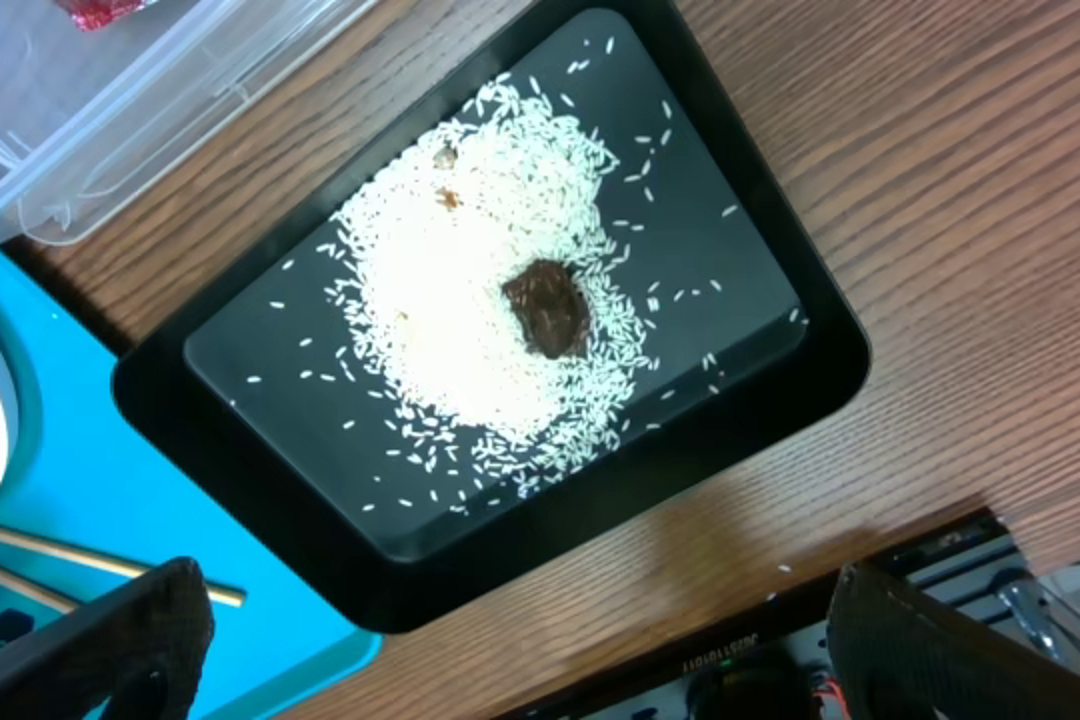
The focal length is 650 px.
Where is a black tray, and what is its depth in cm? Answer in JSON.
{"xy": [399, 561], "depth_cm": 35.7}
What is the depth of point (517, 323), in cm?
28.6
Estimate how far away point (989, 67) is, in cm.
23.6
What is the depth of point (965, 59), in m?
0.236
